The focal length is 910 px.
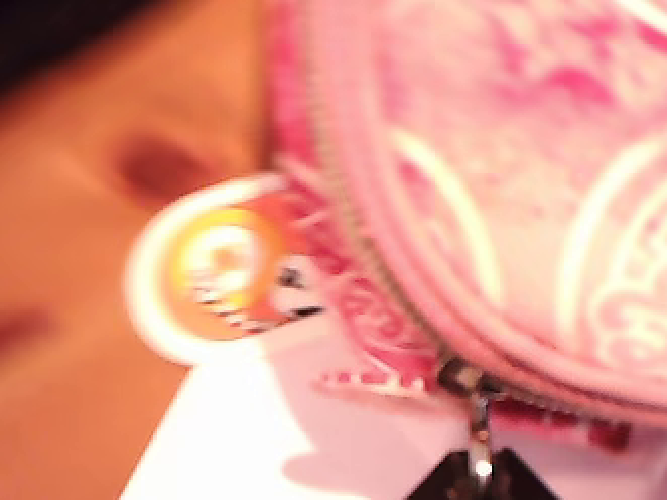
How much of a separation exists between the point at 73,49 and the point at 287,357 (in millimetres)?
95

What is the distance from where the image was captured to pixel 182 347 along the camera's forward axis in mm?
217

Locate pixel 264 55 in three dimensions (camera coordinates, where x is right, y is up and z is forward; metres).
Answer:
(-0.018, 0.051, 0.248)

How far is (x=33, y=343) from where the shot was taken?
0.733 ft

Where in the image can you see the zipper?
[377,273]

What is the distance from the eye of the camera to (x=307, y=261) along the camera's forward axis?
221 mm

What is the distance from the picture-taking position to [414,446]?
19.9cm

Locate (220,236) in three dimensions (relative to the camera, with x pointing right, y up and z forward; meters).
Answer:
(-0.027, 0.003, 0.227)

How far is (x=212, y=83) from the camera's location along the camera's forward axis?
0.246 m

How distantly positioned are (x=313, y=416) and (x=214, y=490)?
0.086ft

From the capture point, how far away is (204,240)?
8.94 inches

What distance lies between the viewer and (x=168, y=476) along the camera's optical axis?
0.205 m

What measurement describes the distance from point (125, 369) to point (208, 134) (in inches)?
2.50

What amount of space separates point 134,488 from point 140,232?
62 mm

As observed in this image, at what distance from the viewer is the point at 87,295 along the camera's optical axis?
22.6 cm
